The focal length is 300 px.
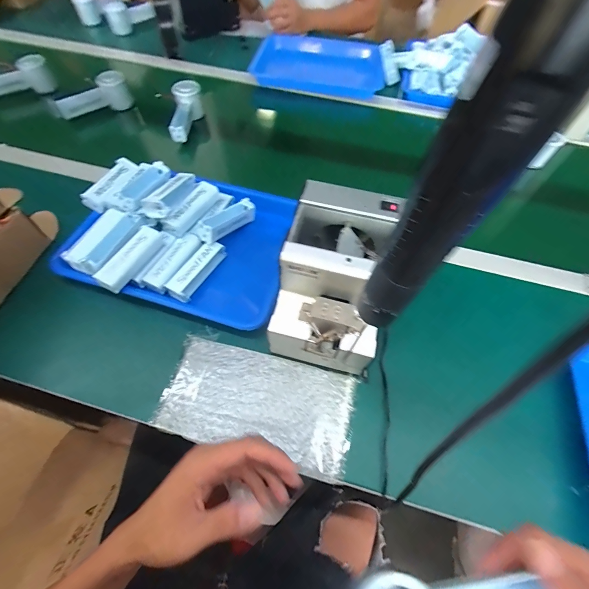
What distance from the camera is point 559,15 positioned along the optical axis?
0.083m

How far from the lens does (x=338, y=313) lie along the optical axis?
1.087 ft

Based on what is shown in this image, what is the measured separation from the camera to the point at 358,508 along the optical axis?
0.527 m

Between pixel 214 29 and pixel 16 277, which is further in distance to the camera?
pixel 214 29

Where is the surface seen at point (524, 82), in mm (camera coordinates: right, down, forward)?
(72, -66, 95)

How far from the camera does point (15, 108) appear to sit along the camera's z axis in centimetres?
69.6

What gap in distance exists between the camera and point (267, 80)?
2.732ft

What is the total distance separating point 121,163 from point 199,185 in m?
0.151

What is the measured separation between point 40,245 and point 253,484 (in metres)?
0.474

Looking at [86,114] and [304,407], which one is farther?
[86,114]

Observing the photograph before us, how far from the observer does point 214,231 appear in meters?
0.452

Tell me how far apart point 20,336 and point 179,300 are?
0.804ft

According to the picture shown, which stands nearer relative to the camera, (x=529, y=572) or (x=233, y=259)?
(x=529, y=572)

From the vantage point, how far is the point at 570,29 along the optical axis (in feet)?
0.275

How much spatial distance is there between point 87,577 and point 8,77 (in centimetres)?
98.1

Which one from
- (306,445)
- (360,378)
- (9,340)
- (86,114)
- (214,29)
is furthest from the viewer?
(214,29)

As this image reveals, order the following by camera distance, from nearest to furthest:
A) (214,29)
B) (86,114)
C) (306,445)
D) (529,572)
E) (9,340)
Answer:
(529,572), (306,445), (9,340), (86,114), (214,29)

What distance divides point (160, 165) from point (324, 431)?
1.580 ft

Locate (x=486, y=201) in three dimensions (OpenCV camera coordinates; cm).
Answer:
(8.3, -4.0, 13.2)

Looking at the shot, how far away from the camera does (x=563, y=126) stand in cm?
67.2

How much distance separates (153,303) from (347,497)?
1.525 feet

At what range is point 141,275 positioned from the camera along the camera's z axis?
43.6cm

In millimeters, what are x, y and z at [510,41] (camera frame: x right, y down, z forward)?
(66, -77, 92)
